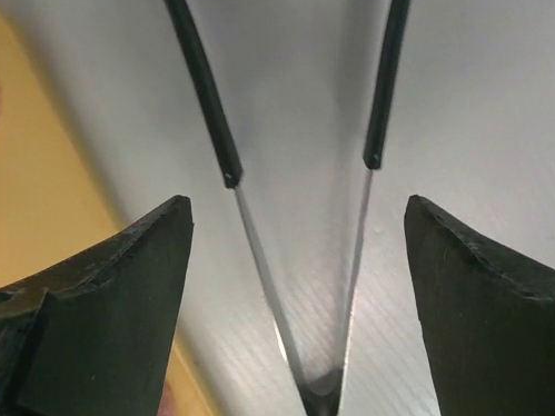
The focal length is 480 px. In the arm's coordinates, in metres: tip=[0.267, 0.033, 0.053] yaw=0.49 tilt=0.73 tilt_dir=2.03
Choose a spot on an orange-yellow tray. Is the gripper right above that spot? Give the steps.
Orange-yellow tray: pixel (3, 199)
Going straight down, the gripper lands at: (296, 172)
Error right in the picture ≈ -0.120 m
Error up in the picture ≈ -0.011 m
Picture right, in the arm's axes = (cos(yaw), sin(yaw)) = (cos(0.49), sin(0.49)) = (0.882, 0.471)
Picture up, in the arm's axes = (-sin(yaw), cos(yaw)) = (-0.471, 0.882)
Move = error right × picture right + error up × picture up = -0.120 × (0.882, 0.471) + (-0.011) × (-0.471, 0.882) = (-0.101, -0.066) m
Goal = tip + move = (0.267, 0.033) + (-0.101, -0.066) = (0.166, -0.033) m
Distance to move = √((-0.101)² + (-0.066)²) = 0.121 m
Lined up (within 0.02 m)? 0.121 ≥ 0.02, so no
